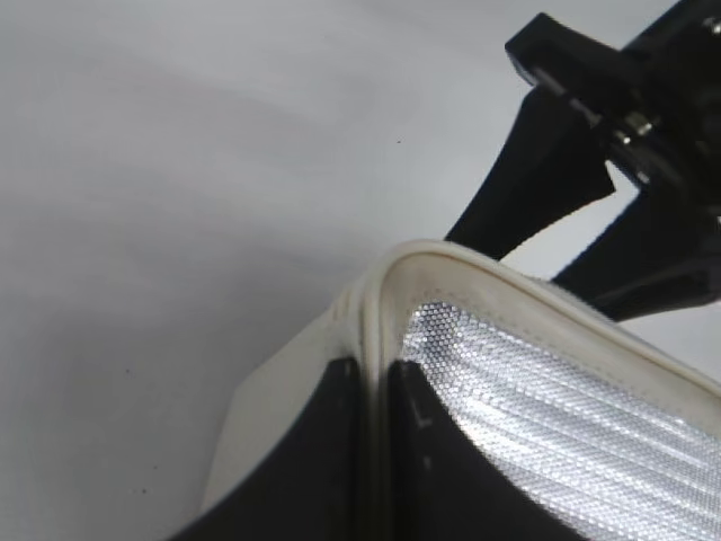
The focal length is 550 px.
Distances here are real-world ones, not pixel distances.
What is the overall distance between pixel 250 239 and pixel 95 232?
75 mm

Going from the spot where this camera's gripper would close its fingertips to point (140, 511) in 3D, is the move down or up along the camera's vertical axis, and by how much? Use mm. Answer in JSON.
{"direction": "down", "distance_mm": 79}

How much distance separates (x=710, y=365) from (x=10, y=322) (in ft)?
1.27

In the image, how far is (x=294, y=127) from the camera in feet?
1.06

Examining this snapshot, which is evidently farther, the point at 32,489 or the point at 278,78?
the point at 278,78

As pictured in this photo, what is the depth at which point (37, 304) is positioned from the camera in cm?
25.9

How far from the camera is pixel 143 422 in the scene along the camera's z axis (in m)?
0.26

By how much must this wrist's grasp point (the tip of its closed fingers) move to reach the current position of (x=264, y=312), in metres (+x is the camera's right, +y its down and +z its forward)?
(-0.053, -0.004, 0.166)

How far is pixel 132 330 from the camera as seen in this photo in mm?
267

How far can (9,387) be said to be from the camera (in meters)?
0.25

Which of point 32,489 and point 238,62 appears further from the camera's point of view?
point 238,62

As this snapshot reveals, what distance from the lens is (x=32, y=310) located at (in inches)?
10.17

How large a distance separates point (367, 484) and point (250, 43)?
0.965 ft

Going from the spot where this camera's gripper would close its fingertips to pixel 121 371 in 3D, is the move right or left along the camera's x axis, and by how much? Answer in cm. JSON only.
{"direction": "left", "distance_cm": 11.4}

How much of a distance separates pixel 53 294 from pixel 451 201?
21.7cm

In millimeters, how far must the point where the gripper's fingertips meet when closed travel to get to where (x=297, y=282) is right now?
180

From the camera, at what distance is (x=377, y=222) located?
0.32 meters

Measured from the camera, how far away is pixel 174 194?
0.29 meters

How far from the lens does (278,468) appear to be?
0.08 metres

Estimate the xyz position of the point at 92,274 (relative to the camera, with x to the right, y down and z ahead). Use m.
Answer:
(-0.129, 0.011, 0.270)

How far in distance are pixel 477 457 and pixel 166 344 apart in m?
0.22

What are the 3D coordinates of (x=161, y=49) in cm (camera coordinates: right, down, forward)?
(-11.3, -11.5, 31.7)

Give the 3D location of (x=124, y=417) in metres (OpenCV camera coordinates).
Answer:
(-0.108, 0.076, 0.255)

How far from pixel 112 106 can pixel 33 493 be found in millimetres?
191
